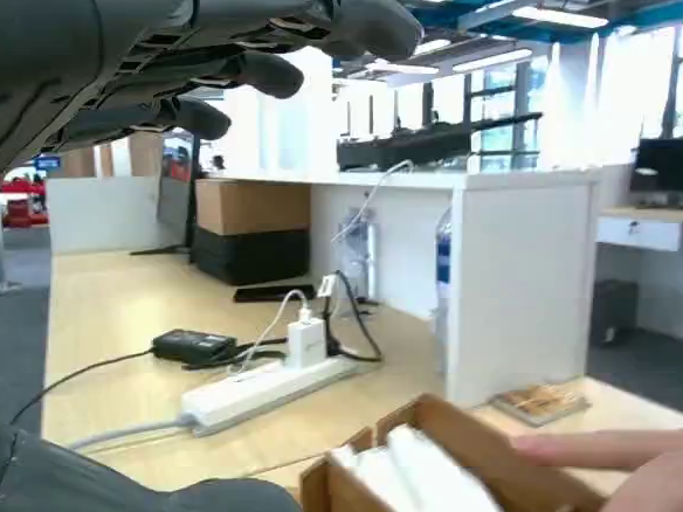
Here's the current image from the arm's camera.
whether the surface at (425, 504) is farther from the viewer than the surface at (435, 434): No.
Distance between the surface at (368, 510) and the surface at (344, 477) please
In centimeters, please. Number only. 2.0
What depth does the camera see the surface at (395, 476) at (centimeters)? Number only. 25.1
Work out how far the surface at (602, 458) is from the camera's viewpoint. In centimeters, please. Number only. 23.8
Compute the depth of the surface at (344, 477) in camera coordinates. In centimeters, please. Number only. 24.7
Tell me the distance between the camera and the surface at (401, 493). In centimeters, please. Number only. 23.9
